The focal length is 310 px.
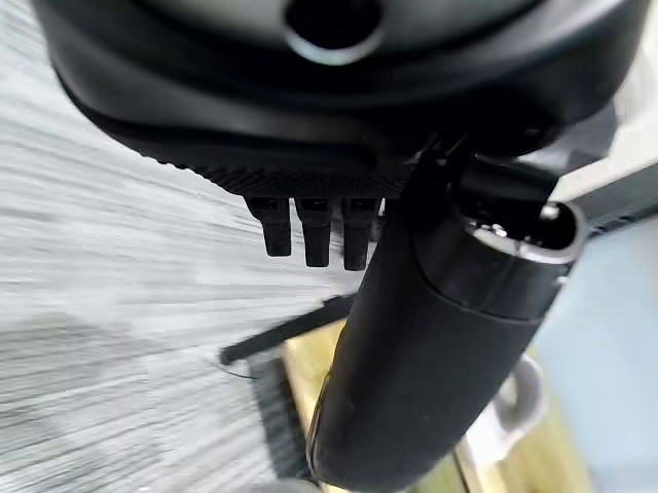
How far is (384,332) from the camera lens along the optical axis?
0.073 meters

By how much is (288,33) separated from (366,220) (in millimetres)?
69

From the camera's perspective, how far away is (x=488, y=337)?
0.063m

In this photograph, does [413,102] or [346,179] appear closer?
[413,102]

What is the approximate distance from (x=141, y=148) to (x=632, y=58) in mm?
86

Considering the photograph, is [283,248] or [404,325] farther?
[283,248]

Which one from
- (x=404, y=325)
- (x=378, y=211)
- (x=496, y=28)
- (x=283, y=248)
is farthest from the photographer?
(x=283, y=248)

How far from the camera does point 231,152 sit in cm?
6.1

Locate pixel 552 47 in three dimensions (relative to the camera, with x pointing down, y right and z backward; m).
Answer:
(-0.028, 0.028, -0.041)

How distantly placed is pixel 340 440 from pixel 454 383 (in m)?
0.044

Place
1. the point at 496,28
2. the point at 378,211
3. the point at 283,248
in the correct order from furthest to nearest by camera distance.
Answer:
the point at 283,248, the point at 378,211, the point at 496,28

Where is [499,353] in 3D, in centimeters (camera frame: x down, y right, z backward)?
(2.0, 3.2, -6.6)

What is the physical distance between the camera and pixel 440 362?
0.069 m

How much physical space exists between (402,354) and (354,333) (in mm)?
16

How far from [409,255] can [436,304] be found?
0.011 m

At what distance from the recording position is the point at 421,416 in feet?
0.260

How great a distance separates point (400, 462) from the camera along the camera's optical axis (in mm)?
91

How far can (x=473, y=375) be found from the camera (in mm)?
69

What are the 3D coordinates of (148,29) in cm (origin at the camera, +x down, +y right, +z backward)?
(-3.0, -2.6, -4.1)

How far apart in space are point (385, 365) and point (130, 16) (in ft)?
0.254

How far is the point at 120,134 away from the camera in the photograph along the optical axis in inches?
2.29

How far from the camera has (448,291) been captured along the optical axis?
0.060 m
